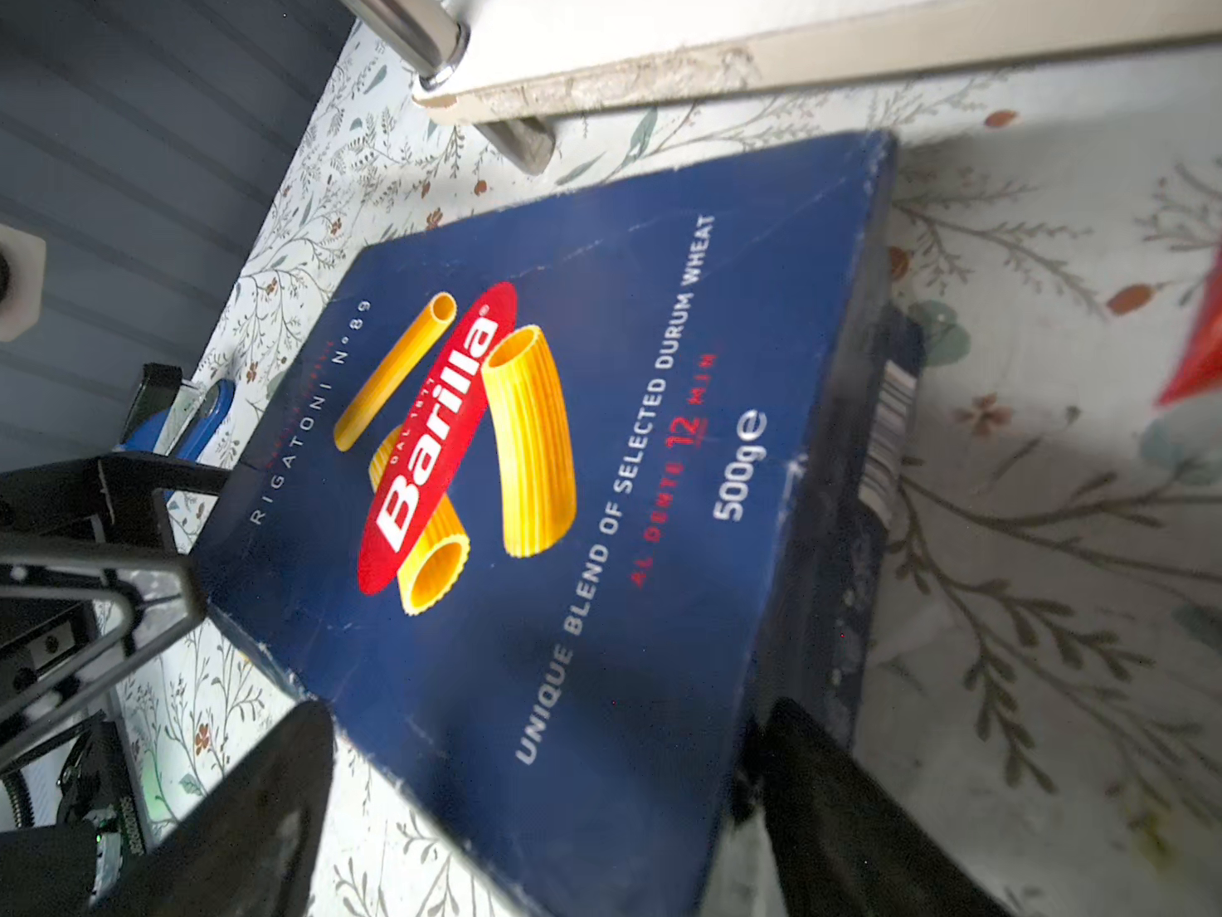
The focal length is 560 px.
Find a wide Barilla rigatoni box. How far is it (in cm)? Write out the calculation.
Pixel: (542, 540)
Endpoints: (370, 758), (891, 176)
Size in pixels = √((891 - 370)² + (758 - 176)²) = 781 px
Real size ≈ 14.8 cm
Depth = focal length · real size / size in pixels = 560 · 14.8 / 781 = 10.6 cm
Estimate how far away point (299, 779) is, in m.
0.079
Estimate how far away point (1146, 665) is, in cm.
11.2
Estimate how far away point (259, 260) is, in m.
0.506
